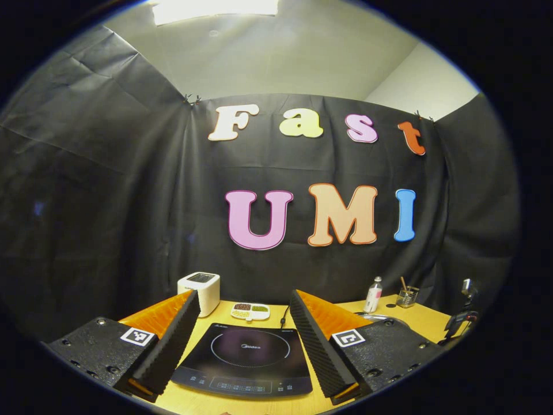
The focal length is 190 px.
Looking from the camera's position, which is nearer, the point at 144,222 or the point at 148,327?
the point at 148,327

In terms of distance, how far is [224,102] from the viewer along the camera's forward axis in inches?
35.97

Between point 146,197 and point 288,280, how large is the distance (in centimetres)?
72.8

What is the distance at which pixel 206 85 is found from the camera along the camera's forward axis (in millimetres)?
1741

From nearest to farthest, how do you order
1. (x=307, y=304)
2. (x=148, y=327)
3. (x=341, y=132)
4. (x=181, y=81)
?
(x=148, y=327), (x=307, y=304), (x=341, y=132), (x=181, y=81)

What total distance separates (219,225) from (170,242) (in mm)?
268

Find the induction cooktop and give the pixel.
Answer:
[246,360]

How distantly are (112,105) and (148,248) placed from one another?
0.678m

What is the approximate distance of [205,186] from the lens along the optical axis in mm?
783

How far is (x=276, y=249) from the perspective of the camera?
0.749 m

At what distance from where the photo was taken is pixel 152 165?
2.119 feet

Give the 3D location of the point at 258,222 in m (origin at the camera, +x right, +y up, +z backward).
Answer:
(-0.074, -0.072, -0.760)

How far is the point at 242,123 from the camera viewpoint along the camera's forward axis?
854mm

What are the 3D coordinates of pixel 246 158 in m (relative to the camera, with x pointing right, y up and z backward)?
(-0.129, 0.250, -0.797)

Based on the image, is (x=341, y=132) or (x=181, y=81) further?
(x=181, y=81)

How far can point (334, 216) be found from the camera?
74.2 cm

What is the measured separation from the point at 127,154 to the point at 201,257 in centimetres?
59.4

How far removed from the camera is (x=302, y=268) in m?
0.745
